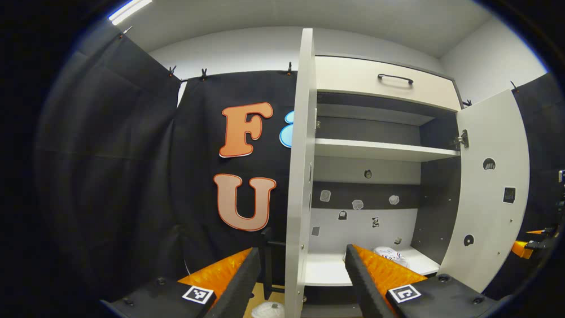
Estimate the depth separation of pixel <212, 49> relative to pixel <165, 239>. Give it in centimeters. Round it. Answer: 44 cm
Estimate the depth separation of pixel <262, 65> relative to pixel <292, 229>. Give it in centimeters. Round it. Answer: 88 cm
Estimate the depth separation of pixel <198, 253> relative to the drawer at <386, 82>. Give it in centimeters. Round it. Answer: 42 cm
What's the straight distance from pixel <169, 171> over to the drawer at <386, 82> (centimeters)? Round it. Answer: 112 cm
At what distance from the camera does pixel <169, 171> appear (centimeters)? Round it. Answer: 90 cm
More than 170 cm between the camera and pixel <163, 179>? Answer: no
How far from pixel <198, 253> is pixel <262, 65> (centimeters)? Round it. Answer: 138 cm
